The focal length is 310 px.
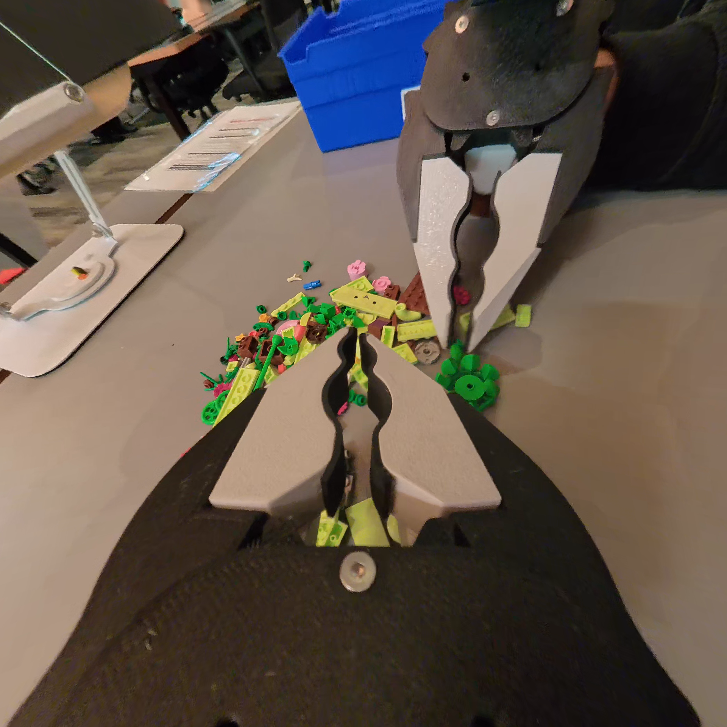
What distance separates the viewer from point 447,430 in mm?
82

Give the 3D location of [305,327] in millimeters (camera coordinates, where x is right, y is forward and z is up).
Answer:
(-42, 218, 26)

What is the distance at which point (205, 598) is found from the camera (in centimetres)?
4.7

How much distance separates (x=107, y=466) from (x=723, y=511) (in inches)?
13.40

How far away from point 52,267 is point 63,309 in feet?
0.430

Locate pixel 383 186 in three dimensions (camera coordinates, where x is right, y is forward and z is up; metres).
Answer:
(0.022, 0.332, 0.192)

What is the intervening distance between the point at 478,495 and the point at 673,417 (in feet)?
0.511

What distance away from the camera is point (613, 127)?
0.213 metres

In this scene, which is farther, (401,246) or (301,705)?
(401,246)

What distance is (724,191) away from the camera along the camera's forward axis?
225mm

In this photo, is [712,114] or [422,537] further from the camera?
[712,114]

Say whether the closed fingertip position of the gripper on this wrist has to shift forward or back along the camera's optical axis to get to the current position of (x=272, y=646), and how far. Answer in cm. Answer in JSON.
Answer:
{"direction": "back", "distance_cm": 11.0}

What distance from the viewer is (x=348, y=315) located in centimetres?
22.7

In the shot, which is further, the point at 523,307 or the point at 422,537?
the point at 523,307

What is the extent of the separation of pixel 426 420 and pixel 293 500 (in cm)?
4.0

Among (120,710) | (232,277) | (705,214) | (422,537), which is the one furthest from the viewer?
(232,277)

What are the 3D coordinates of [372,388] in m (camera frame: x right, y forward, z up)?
(0.003, 0.108, -0.009)

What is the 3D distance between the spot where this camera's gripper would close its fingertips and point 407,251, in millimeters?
145

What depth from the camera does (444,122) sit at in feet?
0.489

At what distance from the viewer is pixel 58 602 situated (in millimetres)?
169

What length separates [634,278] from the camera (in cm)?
20.0

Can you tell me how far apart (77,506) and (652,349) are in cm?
36.6

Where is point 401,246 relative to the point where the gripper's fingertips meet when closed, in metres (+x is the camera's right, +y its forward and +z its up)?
(0.034, 0.117, 0.089)

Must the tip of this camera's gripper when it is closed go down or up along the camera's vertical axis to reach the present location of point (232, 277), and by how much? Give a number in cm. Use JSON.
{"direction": "up", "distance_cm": 7.1}

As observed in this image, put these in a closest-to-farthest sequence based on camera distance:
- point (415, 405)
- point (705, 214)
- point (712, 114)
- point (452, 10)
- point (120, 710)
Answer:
point (120, 710) → point (415, 405) → point (452, 10) → point (712, 114) → point (705, 214)

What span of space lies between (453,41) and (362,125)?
28.0 cm

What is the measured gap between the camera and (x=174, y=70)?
1864mm
